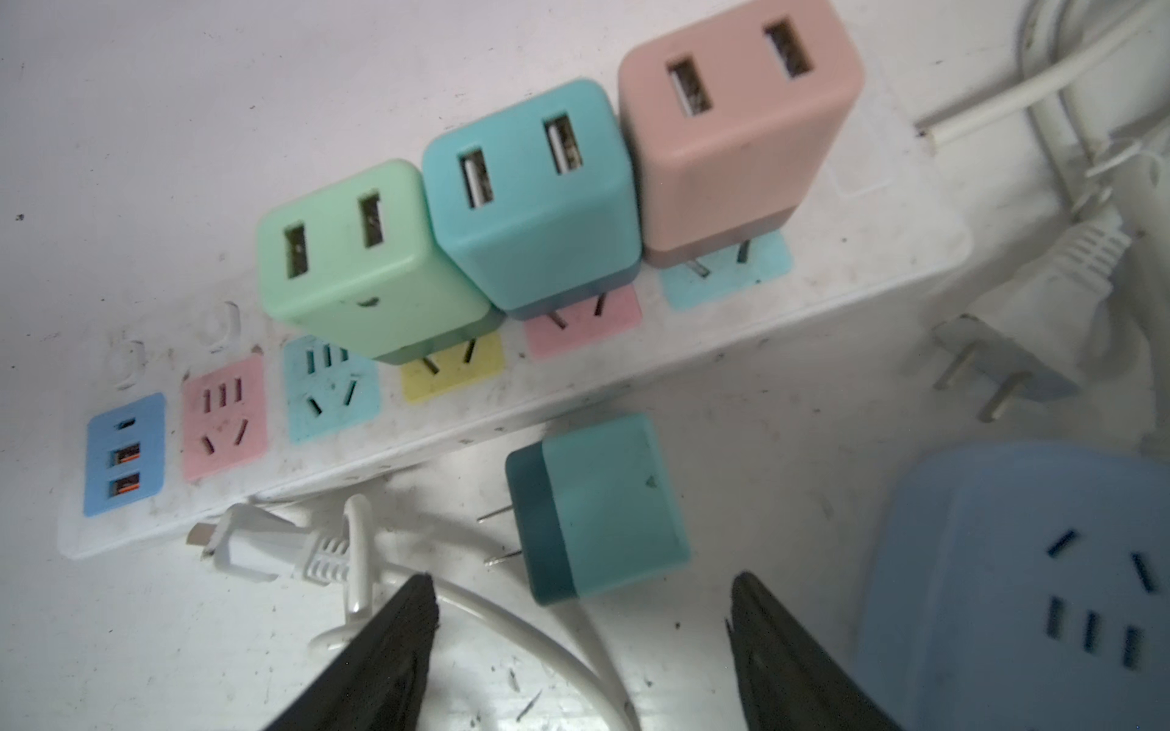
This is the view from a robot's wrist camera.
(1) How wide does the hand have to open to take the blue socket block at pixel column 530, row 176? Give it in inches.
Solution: It's about 1.5 inches across.
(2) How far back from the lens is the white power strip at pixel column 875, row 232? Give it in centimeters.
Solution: Depth: 10.7 centimeters.
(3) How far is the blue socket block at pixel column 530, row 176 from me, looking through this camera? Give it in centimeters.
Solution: 7.8 centimeters.
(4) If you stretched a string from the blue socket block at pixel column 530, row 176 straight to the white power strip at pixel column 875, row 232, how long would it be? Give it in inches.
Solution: I'd say 3.6 inches.
